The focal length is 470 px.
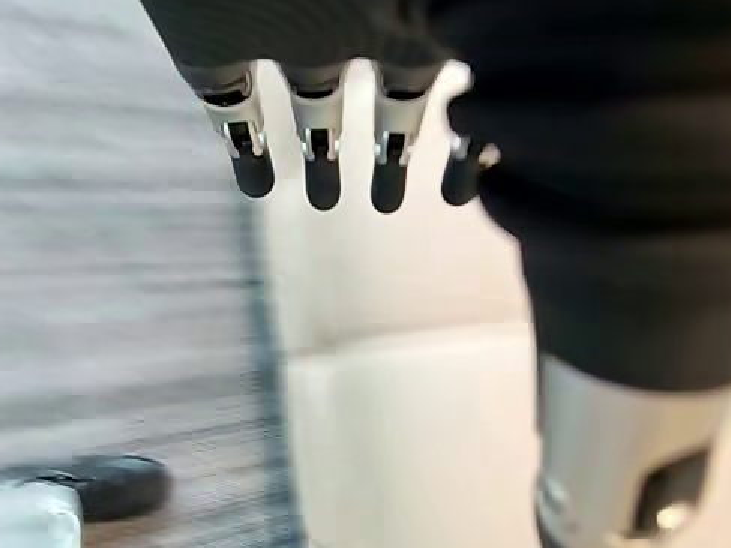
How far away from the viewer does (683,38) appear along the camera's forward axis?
0.135 ft

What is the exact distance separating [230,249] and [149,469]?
265 mm

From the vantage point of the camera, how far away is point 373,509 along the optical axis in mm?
361

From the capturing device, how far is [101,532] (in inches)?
19.73

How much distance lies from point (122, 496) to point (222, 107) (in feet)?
1.687

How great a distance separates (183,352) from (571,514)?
0.562m

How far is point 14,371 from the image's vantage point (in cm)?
50.8

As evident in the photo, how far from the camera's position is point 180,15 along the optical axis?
0.275 feet

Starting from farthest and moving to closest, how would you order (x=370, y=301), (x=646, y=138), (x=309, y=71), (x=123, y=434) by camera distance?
(x=123, y=434) > (x=370, y=301) > (x=309, y=71) > (x=646, y=138)

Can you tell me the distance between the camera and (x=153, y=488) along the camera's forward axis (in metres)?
0.526

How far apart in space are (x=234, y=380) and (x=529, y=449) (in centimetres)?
40.0

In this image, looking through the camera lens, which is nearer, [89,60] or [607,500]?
[607,500]

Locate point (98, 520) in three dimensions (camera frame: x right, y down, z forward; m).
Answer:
(-0.275, 0.255, 0.503)

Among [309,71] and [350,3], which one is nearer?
[350,3]

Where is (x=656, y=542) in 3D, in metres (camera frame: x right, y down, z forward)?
(0.039, 0.036, 0.061)

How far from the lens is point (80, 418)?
1.700 ft

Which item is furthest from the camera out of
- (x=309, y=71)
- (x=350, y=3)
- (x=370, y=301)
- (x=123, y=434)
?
(x=123, y=434)

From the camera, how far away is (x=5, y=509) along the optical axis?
472 mm

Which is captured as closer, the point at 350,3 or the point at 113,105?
the point at 350,3

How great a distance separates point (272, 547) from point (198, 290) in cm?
31.7

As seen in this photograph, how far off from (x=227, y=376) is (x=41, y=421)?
0.184 metres

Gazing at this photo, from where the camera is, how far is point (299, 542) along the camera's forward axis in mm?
573

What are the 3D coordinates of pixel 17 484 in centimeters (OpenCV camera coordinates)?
(-34.1, 20.7, 48.3)
